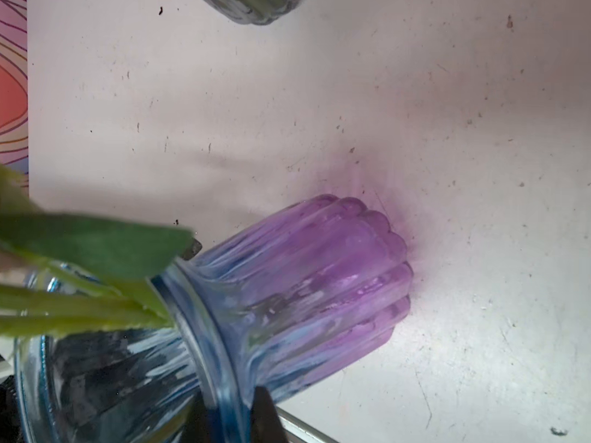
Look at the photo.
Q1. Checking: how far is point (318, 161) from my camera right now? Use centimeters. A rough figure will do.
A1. 30 cm

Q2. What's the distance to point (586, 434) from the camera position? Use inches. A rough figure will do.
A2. 10 in

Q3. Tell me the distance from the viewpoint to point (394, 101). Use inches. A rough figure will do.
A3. 11 in

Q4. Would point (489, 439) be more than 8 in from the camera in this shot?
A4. Yes

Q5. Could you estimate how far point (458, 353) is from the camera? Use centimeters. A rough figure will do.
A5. 27 cm

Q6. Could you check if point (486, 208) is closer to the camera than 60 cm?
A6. Yes

